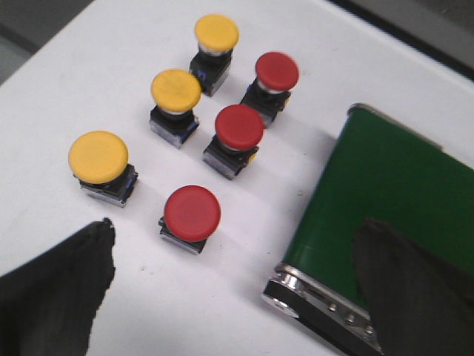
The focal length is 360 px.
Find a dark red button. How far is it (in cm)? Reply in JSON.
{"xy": [275, 70], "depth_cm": 30.2}
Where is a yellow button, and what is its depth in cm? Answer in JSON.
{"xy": [99, 152], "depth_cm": 24.6}
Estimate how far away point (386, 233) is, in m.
0.093
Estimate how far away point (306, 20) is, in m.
0.427
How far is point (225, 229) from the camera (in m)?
0.318
